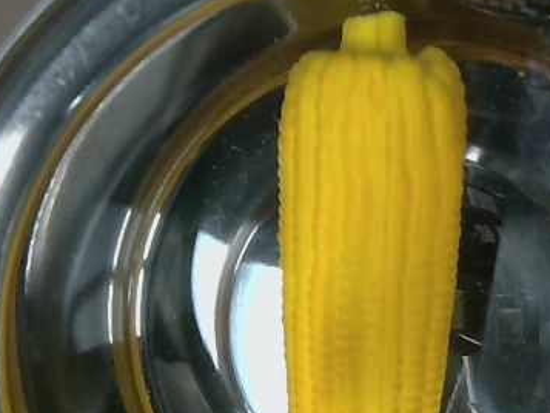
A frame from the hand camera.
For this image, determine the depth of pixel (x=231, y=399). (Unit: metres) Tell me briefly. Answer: Roughly 0.267m.
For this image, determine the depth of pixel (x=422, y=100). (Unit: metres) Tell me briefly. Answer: Roughly 0.180m.
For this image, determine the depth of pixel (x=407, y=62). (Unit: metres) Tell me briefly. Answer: Roughly 0.181m.
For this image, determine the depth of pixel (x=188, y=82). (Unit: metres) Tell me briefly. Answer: Roughly 0.209m.
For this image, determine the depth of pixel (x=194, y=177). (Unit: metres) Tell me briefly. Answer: Roughly 0.247m.
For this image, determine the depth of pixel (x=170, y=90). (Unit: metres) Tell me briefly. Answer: Roughly 0.208m.
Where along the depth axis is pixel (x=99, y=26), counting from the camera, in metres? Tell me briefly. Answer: I'd estimate 0.183m.
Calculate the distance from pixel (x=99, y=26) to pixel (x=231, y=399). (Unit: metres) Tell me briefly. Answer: It comes to 0.147m.
